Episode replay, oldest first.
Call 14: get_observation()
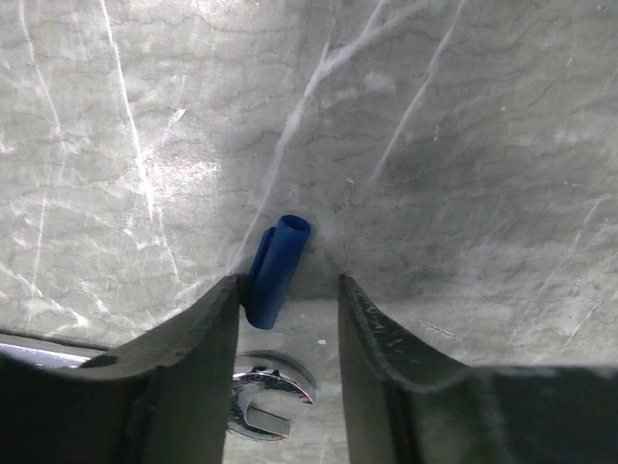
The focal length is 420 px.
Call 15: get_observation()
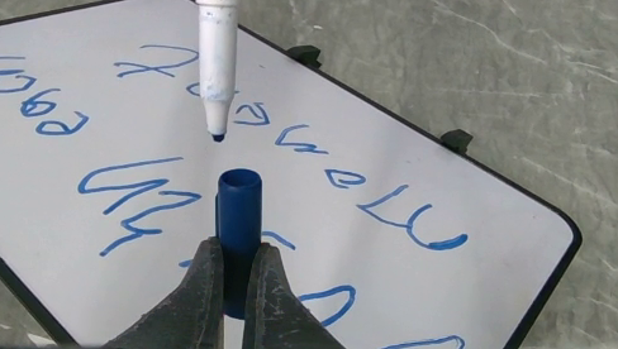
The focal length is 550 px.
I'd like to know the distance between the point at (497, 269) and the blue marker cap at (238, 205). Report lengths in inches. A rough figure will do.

roughly 9 inches

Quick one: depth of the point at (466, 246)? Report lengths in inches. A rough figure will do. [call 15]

Roughly 13 inches from the viewpoint.

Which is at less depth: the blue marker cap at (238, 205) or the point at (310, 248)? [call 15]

It looks like the blue marker cap at (238, 205) is nearer.

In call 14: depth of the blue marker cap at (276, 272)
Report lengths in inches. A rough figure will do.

Looks like 5 inches.

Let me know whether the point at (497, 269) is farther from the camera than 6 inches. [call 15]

yes

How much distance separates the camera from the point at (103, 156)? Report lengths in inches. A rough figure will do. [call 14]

5 inches from the camera.

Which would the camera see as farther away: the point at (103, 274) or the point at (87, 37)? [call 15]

The point at (87, 37) is the farther one.

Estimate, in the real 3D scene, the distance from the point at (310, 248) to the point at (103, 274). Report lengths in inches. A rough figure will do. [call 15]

Best guess: 4 inches.

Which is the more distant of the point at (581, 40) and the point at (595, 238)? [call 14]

I think the point at (595, 238).

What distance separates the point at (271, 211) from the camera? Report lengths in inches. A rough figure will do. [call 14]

Looks like 5 inches.

